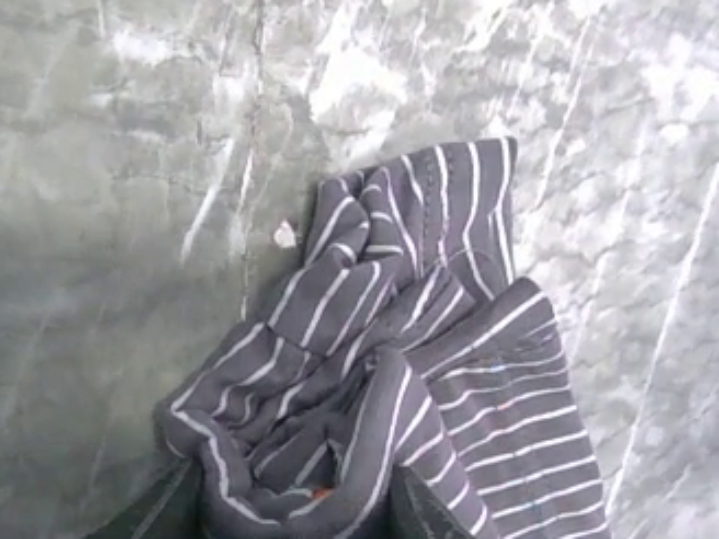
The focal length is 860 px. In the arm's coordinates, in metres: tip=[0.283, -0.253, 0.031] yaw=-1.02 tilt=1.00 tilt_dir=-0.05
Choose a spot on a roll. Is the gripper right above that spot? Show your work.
Roll: at (356, 443)
Going straight down, the gripper lands at: (296, 482)
Gap right in the image ≈ 0.009 m
Gap up in the image ≈ 0.006 m
Image right, in the arm's axes = (cos(yaw), sin(yaw)) = (cos(-1.02), sin(-1.02)) = (0.523, -0.852)
Image up, in the arm's axes = (-sin(yaw), cos(yaw)) = (0.852, 0.523)
Move = gap right × image right + gap up × image up = 0.009 × (0.523, -0.852) + 0.006 × (0.852, 0.523) = (0.010, -0.005) m
Goal = tip + move = (0.283, -0.253) + (0.010, -0.005) = (0.293, -0.258) m
Distance to move = √(0.010² + (-0.005)²) = 0.011 m
Lined up (within 0.02 m)? 0.011 < 0.02, so yes
